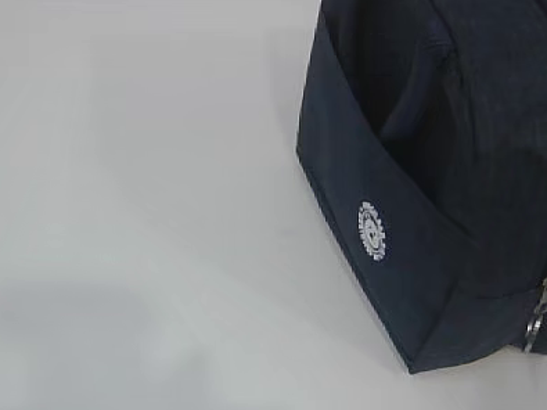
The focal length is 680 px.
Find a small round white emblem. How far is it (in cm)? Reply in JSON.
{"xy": [371, 230], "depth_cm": 36.4}
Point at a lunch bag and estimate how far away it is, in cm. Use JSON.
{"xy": [468, 168], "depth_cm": 26.6}
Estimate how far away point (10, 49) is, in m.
0.526
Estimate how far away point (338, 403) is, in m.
0.360
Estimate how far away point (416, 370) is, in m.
0.373
